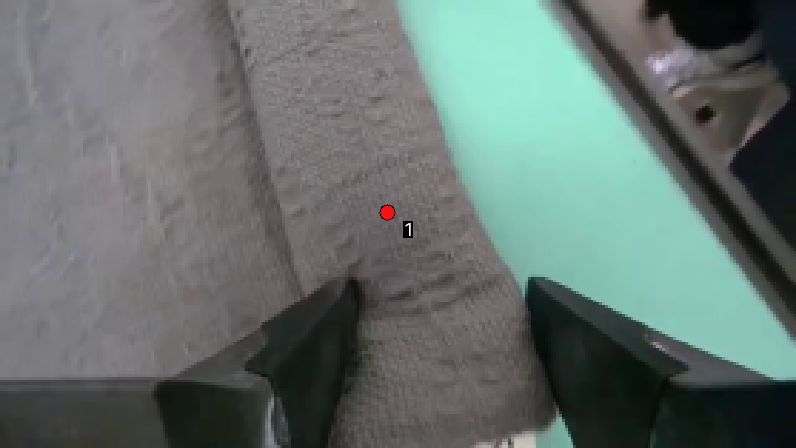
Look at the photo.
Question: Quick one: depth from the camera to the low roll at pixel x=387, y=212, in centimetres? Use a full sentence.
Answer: The depth of the low roll at pixel x=387, y=212 is 10.5 centimeters.

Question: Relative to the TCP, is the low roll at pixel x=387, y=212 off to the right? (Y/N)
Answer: N

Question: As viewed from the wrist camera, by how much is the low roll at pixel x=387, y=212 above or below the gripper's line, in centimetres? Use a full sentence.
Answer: In the tool frame, the up-or-down offset from the tool line to the low roll at pixel x=387, y=212 is 2.3 centimeters up.

